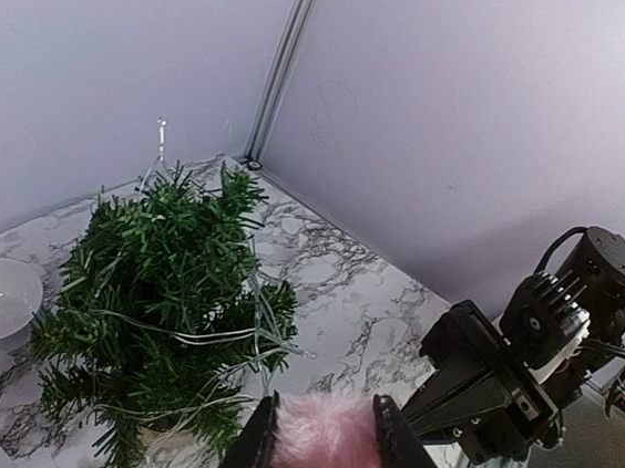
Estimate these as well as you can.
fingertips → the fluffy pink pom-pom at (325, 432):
18 mm
